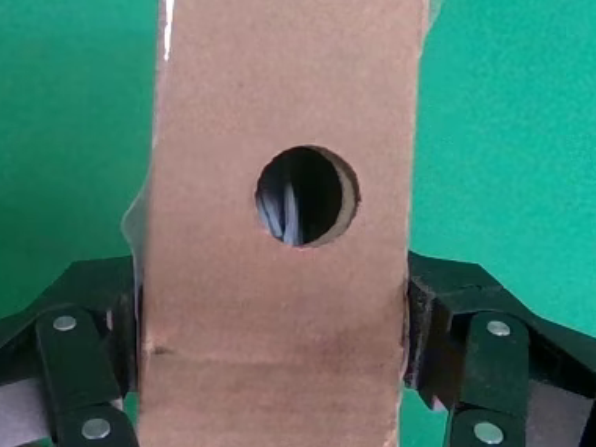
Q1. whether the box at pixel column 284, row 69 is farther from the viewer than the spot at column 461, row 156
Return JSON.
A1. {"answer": false}

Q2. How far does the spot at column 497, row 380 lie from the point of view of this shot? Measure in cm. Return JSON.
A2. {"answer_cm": 11}

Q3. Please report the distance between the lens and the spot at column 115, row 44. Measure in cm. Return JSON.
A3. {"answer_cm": 36}

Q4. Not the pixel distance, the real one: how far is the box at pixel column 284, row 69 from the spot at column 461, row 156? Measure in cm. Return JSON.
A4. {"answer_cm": 29}

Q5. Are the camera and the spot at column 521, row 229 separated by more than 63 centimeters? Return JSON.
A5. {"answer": false}

